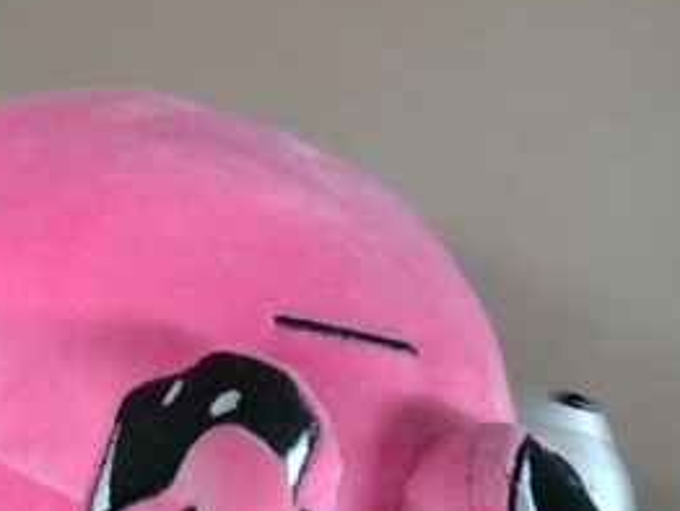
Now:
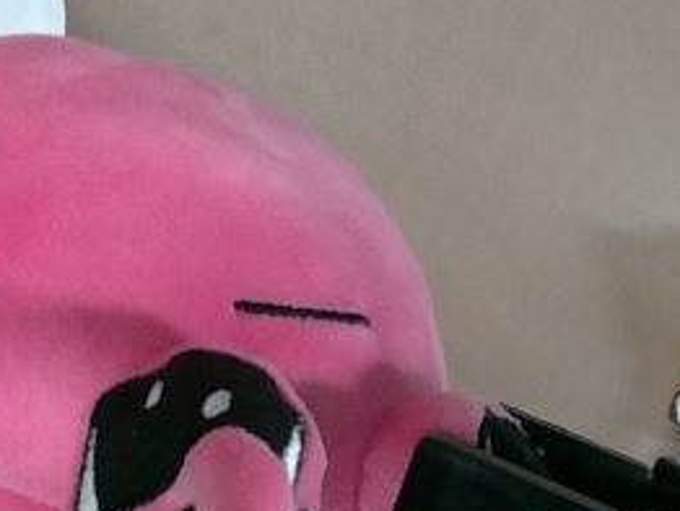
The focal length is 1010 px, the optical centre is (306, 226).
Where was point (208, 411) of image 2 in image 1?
moved
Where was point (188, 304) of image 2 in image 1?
moved
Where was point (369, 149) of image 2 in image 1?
out of view
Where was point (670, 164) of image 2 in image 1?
out of view
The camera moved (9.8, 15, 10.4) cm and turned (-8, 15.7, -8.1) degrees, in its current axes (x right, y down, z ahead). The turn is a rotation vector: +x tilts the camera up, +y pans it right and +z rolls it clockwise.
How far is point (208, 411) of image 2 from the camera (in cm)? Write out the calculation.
Match in image 1: it moved, so can't triangulate
Depth by eye ≈ 16.3 cm
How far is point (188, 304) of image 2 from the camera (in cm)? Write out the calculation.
Match in image 1: it moved, so can't triangulate
Depth by eye ≈ 19.7 cm
